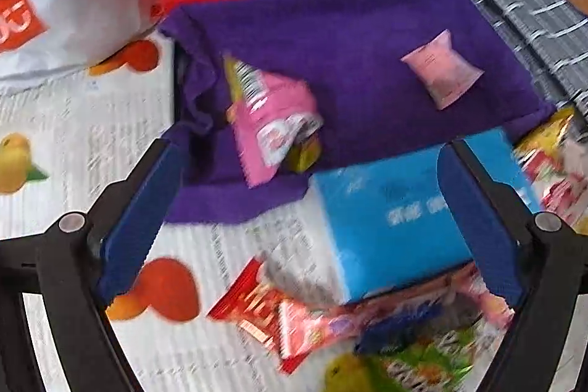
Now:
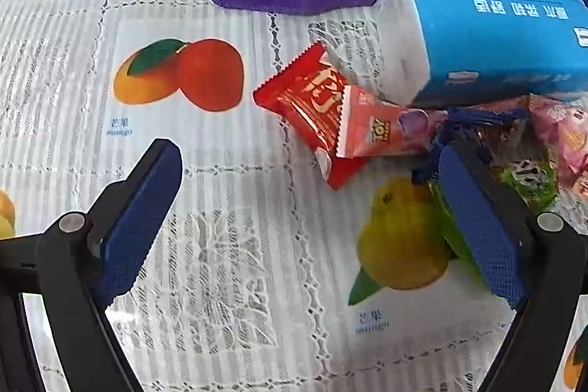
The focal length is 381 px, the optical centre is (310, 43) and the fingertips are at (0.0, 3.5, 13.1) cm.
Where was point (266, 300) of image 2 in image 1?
out of view
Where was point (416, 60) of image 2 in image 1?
[338, 280]
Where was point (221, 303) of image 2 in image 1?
out of view
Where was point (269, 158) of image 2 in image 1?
[233, 354]
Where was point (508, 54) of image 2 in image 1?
[422, 257]
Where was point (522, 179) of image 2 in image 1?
[446, 351]
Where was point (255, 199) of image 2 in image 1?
[228, 386]
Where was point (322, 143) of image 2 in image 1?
[270, 348]
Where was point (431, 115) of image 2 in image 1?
[358, 315]
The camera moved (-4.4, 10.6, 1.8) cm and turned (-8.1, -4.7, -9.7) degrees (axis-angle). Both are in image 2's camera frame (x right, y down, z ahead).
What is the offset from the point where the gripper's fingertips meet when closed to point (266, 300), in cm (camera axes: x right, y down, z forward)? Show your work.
Same point in image 1: out of view, so can't triangulate
Estimated depth: about 15.2 cm
Right of the camera: about -2.1 cm
Down from the camera: about 12.4 cm
From the fingertips = (right, down, depth) - fingertips = (-2.1, 12.4, 15.2) - (0.0, 3.5, 13.1) = (-2.1, 8.9, 2.1) cm
If I closed now, would that point be between the fingertips? no
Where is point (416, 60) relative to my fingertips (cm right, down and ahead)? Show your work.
Same point in image 1: (338, 280)
Lens distortion: too large to triangulate
Estimated depth: about 19.6 cm
Right of the camera = (x - centre x) * depth / focal length = (416 - 310) * 19.6 / 381 = 5.5 cm
Down from the camera = (y - centre y) * depth / focal length = (60 - 43) * 19.6 / 381 = 0.9 cm
From the fingertips = (right, down, depth) - fingertips = (5.5, 0.9, 19.6) - (0.0, 3.5, 13.1) = (5.5, -2.6, 6.5) cm
If I closed now, would that point be between the fingertips? no
